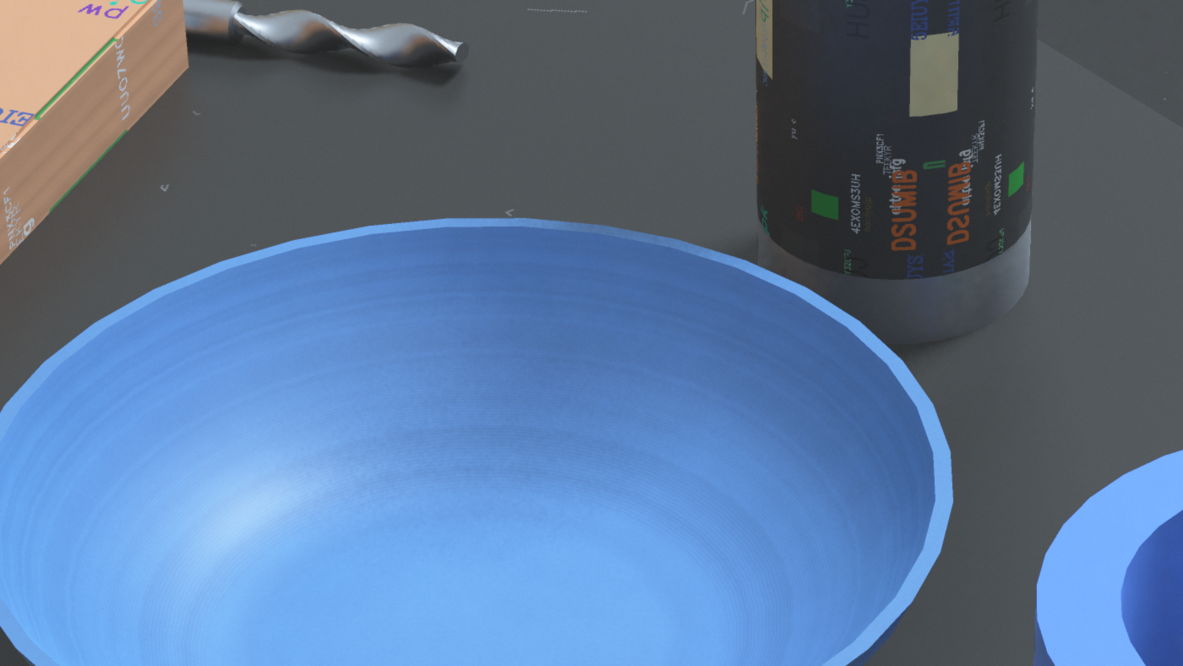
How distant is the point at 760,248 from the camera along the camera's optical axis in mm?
875

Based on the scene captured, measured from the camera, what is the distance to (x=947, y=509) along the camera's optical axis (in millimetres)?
746

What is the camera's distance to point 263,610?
30.94 inches

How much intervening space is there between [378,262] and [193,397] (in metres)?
0.04

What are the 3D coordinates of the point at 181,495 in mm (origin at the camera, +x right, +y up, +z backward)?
(-75, -30, -800)

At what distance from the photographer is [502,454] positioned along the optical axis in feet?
2.69

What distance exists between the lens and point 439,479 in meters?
0.82

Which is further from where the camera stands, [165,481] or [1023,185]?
[1023,185]

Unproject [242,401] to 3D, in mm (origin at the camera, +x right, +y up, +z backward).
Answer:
(-65, -13, -815)

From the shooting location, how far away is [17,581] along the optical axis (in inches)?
29.62

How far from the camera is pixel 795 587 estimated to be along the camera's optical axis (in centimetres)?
77.6

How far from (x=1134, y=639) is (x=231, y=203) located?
10.11 inches

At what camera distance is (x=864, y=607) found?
2.467 feet

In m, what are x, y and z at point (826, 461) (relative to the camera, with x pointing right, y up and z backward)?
(0.042, -0.023, -0.790)

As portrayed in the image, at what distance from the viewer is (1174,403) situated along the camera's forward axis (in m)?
0.84

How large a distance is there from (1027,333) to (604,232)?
94mm

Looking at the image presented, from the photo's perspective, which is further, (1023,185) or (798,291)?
(1023,185)

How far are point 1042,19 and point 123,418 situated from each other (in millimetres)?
2008

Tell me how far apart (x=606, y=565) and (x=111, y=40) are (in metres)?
0.20

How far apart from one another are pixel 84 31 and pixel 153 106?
0.03 m
